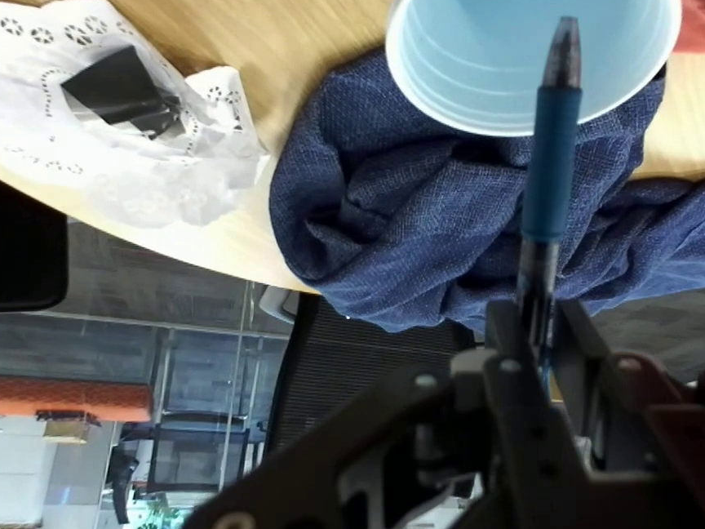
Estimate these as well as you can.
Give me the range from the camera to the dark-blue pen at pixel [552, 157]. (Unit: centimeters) 14.1 cm.
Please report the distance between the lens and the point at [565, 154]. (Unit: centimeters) 14.0 cm.
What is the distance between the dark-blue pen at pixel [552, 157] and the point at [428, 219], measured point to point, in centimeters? 30.6 cm.
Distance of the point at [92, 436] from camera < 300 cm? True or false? False.
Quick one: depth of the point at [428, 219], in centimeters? 44.7 cm.
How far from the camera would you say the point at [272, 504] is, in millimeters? 89 mm.
